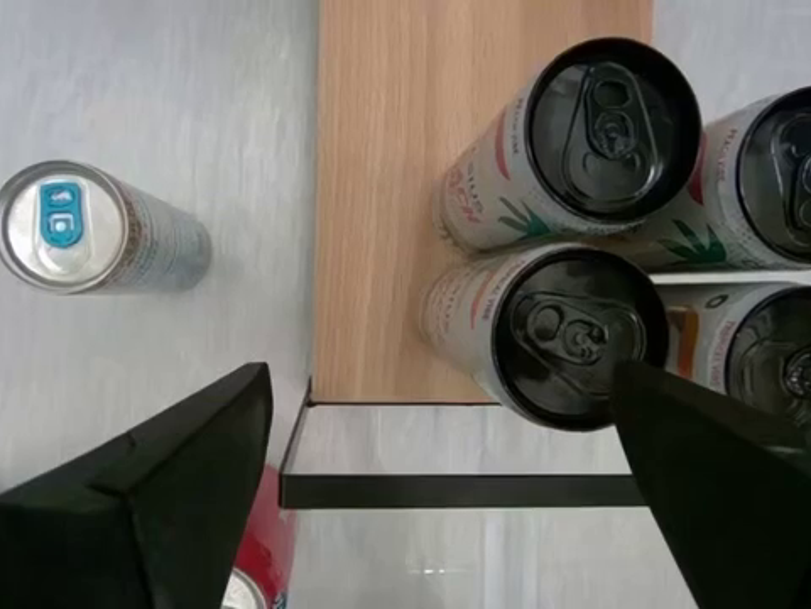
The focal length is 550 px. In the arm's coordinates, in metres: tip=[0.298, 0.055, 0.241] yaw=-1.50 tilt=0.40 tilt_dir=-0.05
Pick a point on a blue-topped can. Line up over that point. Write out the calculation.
Blue-topped can: pixel (90, 237)
Going straight down, the gripper lands at: (392, 349)
Offset right in the picture ~ -0.122 m
Offset up in the picture ~ 0.048 m
Picture right, in the arm's axes = (cos(yaw), sin(yaw)) = (cos(-1.50), sin(-1.50)) = (0.071, -0.997)
Picture up, in the arm's axes = (-sin(yaw), cos(yaw)) = (0.997, 0.071)
Move = offset right * picture right + offset up * picture up = -0.122 * (0.071, -0.997) + 0.048 * (0.997, 0.071) = (0.039, 0.125) m
Goal = tip + move = (0.298, 0.055) + (0.039, 0.125) = (0.337, 0.180) m
Distance to move = sqrt(0.039**2 + 0.125**2) = 0.131 m
Already lined up (within 0.02 m)? 0.131 >= 0.02, so no
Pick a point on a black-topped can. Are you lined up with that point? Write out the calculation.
Black-topped can: pixel (578, 163)
Going straight down, the gripper lands at: (392, 349)
Offset right in the picture ~ 0.046 m
Offset up in the picture ~ 0.061 m
Picture right, in the arm's axes = (cos(yaw), sin(yaw)) = (cos(-1.50), sin(-1.50)) = (0.071, -0.997)
Picture up, in the arm's axes = (-sin(yaw), cos(yaw)) = (0.997, 0.071)
Move = offset right * picture right + offset up * picture up = 0.046 * (0.071, -0.997) + 0.061 * (0.997, 0.071) = (0.064, -0.042) m
Goal = tip + move = (0.298, 0.055) + (0.064, -0.042) = (0.362, 0.013) m
Distance to move = sqrt(0.064**2 + (-0.042)**2) = 0.077 m
Lined up (within 0.02 m)? 0.077 >= 0.02, so no
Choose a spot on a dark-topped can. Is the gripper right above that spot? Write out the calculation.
Dark-topped can: pixel (788, 202)
Going straight down, the gripper lands at: (392, 349)
Offset right in the picture ~ 0.114 m
Offset up in the picture ~ 0.051 m
Picture right, in the arm's axes = (cos(yaw), sin(yaw)) = (cos(-1.50), sin(-1.50)) = (0.071, -0.997)
Picture up, in the arm's axes = (-sin(yaw), cos(yaw)) = (0.997, 0.071)
Move = offset right * picture right + offset up * picture up = 0.114 * (0.071, -0.997) + 0.051 * (0.997, 0.071) = (0.059, -0.110) m
Goal = tip + move = (0.298, 0.055) + (0.059, -0.110) = (0.357, -0.055) m
Distance to move = sqrt(0.059**2 + (-0.110)**2) = 0.125 m
Lined up (within 0.02 m)? 0.125 >= 0.02, so no
